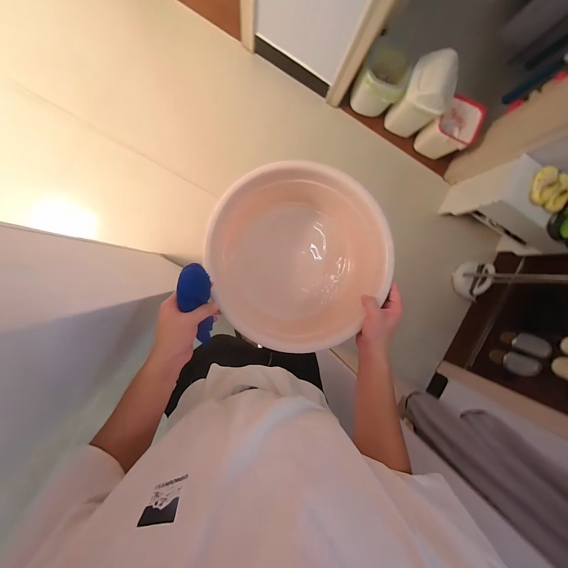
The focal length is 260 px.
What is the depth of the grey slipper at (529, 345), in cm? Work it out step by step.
Edges: (501, 335), (552, 353)
True size across the view ≈ 29.7 cm
Size in the image = √((552 - 501)² + (353 - 335)²) = 54 px
Depth = focal length × true size / size in the image = 260 × 29.7 / 54 = 143.0 cm
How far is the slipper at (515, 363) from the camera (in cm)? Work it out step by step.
Edges: (489, 354), (540, 372)
True size across the view ≈ 30.2 cm
Size in the image = √((540 - 489)² + (372 - 354)²) = 54 px
Depth = focal length × true size / size in the image = 260 × 30.2 / 54 = 145.4 cm
